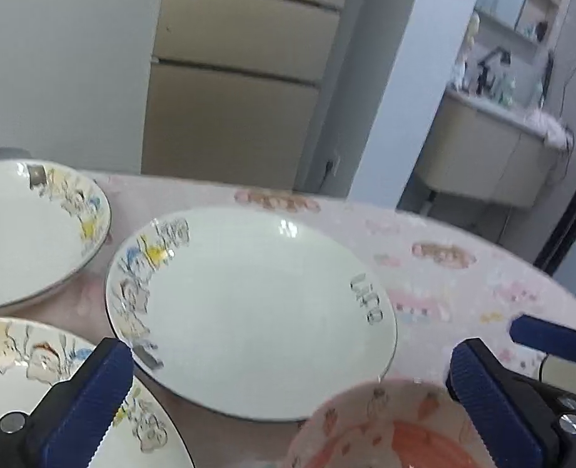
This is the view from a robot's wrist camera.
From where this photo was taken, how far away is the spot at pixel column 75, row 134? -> 1555 mm.
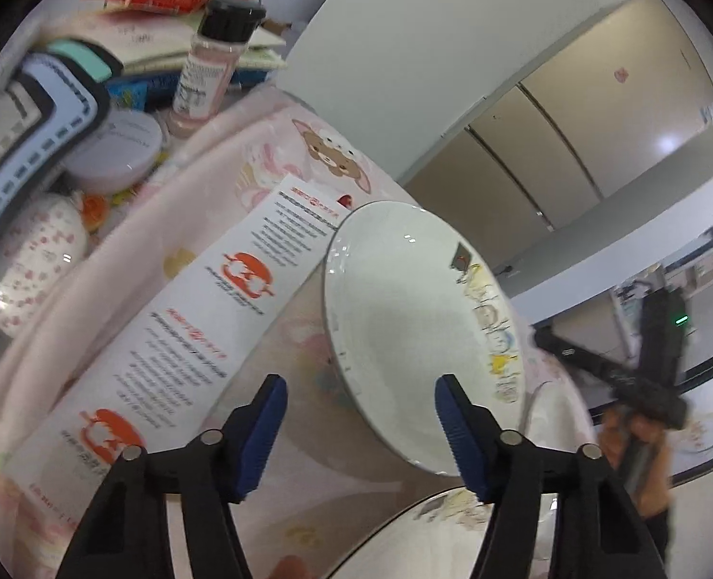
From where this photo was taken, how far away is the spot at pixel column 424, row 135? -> 1383 mm.
